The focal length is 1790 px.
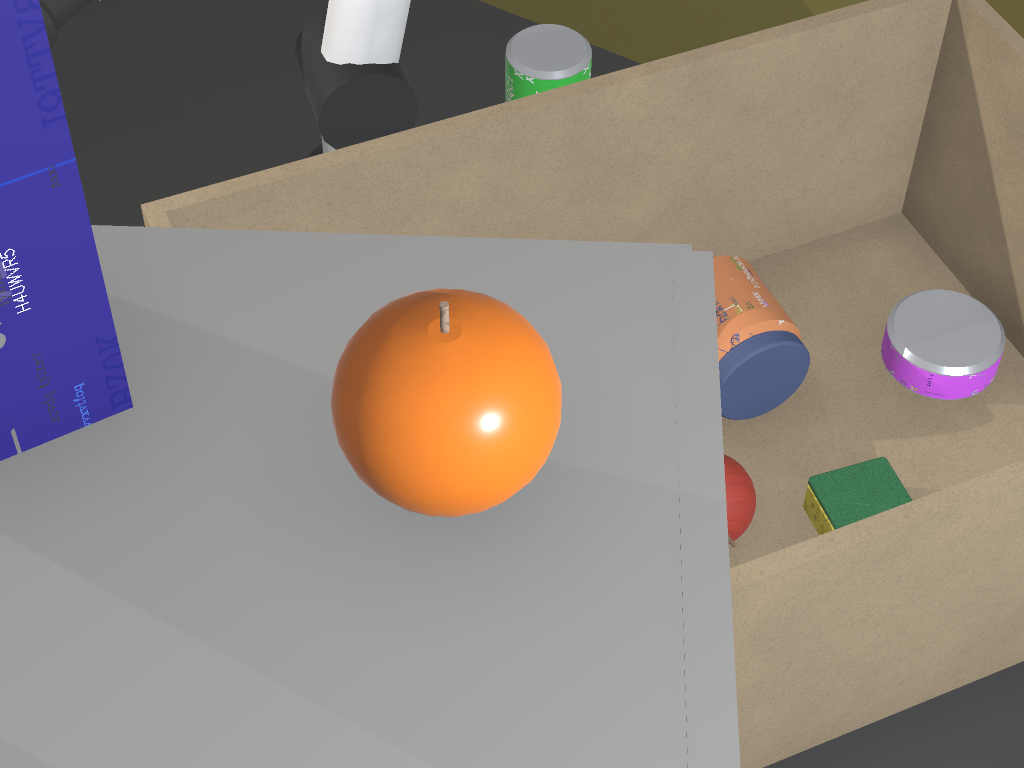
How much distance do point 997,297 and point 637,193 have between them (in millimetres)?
287

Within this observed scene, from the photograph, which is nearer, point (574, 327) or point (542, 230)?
point (574, 327)

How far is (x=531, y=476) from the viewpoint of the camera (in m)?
0.500

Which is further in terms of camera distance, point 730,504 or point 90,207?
point 90,207

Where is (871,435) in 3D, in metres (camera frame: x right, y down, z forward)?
(0.256, 0.037, 1.274)

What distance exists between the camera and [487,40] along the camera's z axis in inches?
61.74

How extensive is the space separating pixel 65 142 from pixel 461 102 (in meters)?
1.068

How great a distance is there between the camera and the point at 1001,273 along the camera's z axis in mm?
1317

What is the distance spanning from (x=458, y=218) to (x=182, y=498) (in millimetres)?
714

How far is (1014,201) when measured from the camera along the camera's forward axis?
4.178ft

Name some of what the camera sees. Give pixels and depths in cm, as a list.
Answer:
- can (942, 344): 128.5 cm

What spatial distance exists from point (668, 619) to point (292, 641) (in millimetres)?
104

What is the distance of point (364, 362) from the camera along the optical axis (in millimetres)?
486

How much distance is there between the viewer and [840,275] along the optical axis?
1.378 metres

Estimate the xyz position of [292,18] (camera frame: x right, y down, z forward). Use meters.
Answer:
(-0.195, -0.324, 1.586)

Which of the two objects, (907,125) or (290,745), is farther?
(907,125)

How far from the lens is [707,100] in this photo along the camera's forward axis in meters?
1.238

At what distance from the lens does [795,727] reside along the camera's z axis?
1.080 metres
